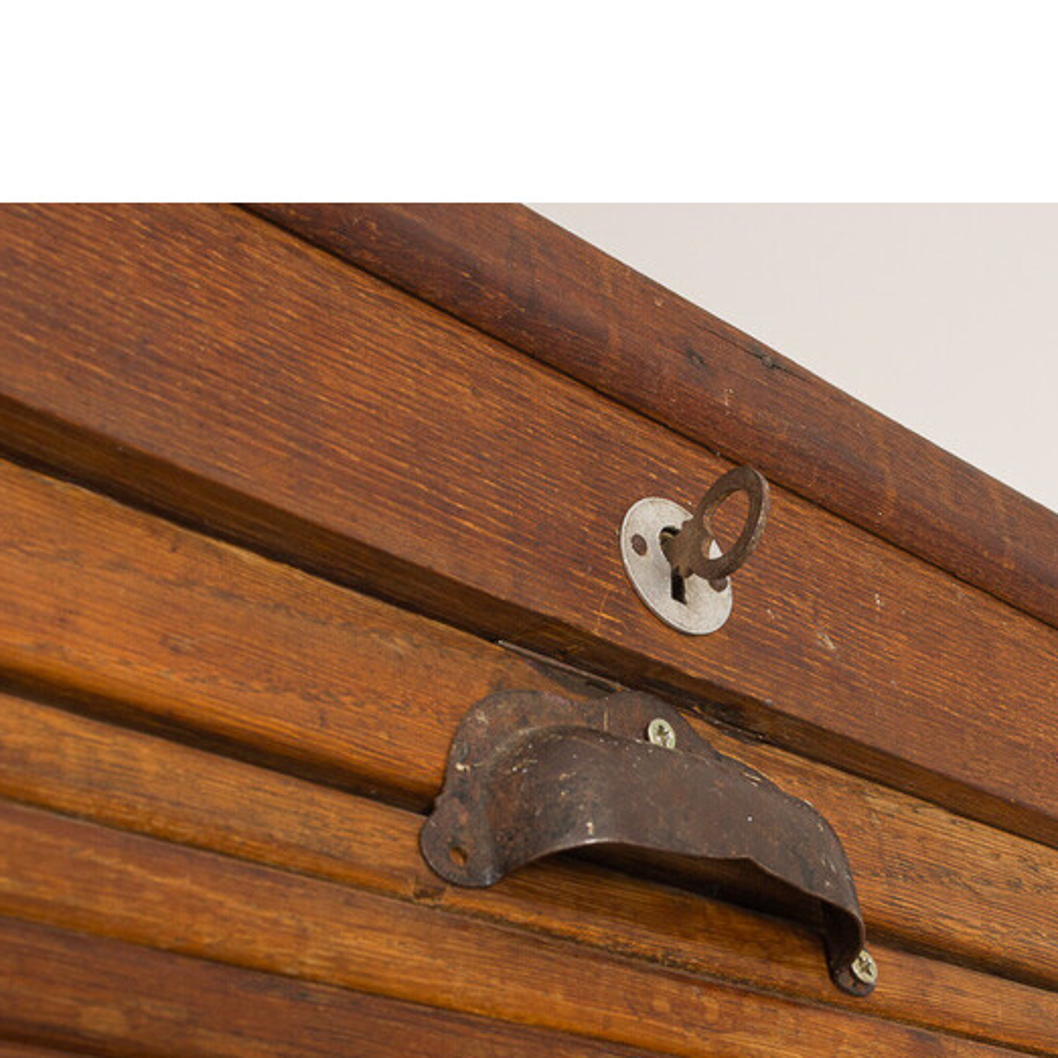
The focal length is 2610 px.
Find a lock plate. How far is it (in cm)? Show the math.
Location: (659, 574)
Opposite edges: (631, 507), (708, 635)
Size in pixels = sqrt((708 - 631)**2 + (635 - 507)**2) = 149 px
True size ~ 3.2 cm
Depth = focal length * true size / size in pixels = 2610 * 3.2 / 149 = 56.1 cm
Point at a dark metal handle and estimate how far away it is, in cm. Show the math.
Location: (639, 811)
Opposite edges: (452, 750), (850, 880)
Size in pixels = sqrt((850 - 452)**2 + (880 - 750)**2) = 419 px
True size ~ 8.2 cm
Depth = focal length * true size / size in pixels = 2610 * 8.2 / 419 = 51.1 cm
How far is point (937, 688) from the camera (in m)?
0.606
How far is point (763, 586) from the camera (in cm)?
57.7
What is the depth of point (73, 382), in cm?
47.0
